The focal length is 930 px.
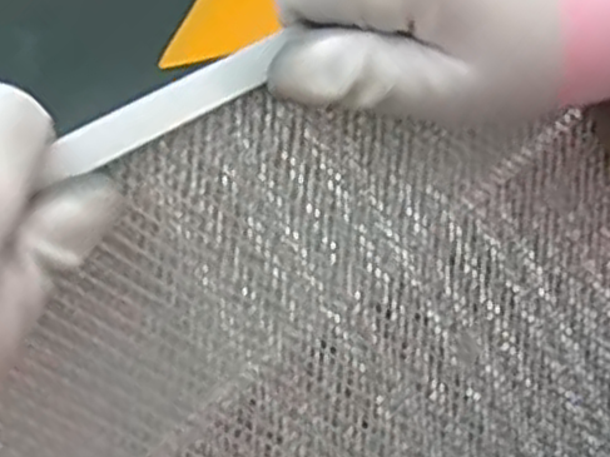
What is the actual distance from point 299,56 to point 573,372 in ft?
0.495

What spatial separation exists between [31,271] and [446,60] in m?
0.125

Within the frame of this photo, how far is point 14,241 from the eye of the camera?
8.95 inches

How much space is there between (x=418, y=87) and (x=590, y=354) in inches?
4.97

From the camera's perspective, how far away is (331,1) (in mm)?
261

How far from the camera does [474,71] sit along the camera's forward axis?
25.9cm

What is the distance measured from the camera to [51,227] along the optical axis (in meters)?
0.232

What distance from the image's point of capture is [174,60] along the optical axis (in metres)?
0.510

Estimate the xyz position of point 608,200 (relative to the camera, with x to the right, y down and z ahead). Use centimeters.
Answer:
(10.5, -1.0, 32.5)

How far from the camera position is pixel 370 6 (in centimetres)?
25.7

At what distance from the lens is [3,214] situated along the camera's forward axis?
8.37 inches

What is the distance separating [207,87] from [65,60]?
0.281 meters

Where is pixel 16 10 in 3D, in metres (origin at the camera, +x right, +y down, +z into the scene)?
(-0.170, -0.129, 0.538)

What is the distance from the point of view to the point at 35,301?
0.748 feet

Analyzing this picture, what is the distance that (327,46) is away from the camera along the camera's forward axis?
26.3 cm

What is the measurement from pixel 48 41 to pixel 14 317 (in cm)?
33.5

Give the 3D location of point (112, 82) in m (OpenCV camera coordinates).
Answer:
(-0.106, -0.081, 0.506)
